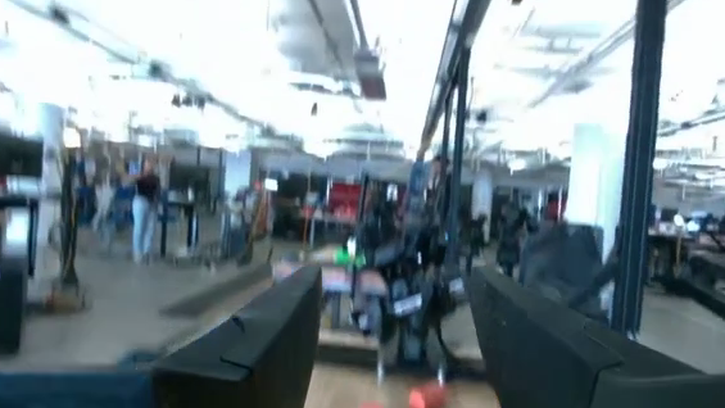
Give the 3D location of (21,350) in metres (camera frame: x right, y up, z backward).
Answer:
(-2.274, -0.980, -2.733)

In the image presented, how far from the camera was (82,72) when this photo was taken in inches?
173.22

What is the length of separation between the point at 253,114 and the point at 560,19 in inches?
129.53

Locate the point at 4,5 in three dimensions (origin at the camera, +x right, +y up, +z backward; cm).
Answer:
(-297.2, 164.5, -348.9)

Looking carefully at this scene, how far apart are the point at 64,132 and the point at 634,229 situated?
536.8 cm

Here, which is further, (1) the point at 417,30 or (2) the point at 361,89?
(2) the point at 361,89

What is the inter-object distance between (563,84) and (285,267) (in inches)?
131.13

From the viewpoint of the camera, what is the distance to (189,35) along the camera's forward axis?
3892 mm

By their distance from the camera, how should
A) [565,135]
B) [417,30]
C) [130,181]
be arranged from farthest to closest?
[130,181]
[565,135]
[417,30]

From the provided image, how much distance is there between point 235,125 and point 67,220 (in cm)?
198.0

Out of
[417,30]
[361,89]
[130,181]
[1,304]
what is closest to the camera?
[1,304]

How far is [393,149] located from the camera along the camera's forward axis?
4713 millimetres

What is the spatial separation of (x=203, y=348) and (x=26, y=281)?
3515 millimetres

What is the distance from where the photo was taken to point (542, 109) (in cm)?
401.0

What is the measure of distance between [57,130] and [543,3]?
4794 millimetres

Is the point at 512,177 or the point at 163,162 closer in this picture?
the point at 512,177

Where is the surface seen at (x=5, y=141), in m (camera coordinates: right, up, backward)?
(-3.064, 0.534, -3.572)

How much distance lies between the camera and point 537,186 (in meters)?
4.125

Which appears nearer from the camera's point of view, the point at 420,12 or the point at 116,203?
the point at 420,12

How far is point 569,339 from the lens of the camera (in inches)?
2.64

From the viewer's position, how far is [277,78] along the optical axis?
451.8cm

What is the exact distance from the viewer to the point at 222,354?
0.061 meters

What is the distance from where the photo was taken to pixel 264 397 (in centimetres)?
6.0
